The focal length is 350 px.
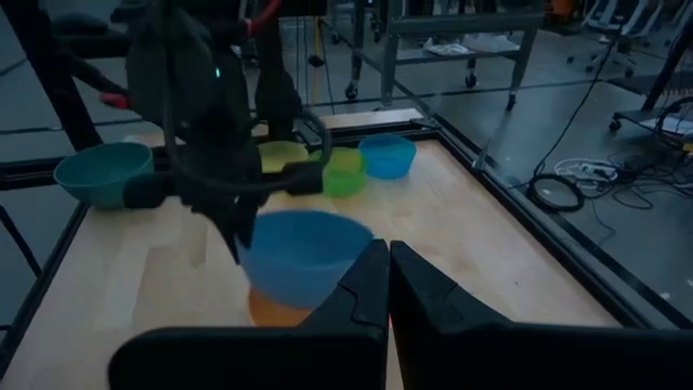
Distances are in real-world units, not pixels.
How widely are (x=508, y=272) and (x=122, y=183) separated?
2.040ft

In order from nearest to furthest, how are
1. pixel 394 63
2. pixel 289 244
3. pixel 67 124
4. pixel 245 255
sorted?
1. pixel 245 255
2. pixel 289 244
3. pixel 67 124
4. pixel 394 63

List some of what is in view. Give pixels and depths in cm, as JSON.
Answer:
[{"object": "blue bowl", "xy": [303, 257], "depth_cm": 40.4}]

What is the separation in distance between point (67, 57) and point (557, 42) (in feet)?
19.31

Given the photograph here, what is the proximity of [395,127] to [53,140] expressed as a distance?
102.56 inches

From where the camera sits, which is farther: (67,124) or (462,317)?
(67,124)

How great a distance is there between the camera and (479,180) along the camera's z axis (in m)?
0.70

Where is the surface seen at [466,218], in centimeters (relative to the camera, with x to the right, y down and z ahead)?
(20.0, 3.7, 60.8)

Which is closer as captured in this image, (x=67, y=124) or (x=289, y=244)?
(x=289, y=244)

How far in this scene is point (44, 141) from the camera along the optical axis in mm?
2342

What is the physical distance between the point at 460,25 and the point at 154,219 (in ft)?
8.28

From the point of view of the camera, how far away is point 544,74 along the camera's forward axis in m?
3.80

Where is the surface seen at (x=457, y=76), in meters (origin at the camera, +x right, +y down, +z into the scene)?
(1.121, -1.262, 3.678)

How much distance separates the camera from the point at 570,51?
4.58 meters

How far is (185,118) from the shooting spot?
260 mm

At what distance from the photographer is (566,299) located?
18.63 inches

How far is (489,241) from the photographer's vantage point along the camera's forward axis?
563mm

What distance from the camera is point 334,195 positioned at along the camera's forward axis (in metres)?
0.66
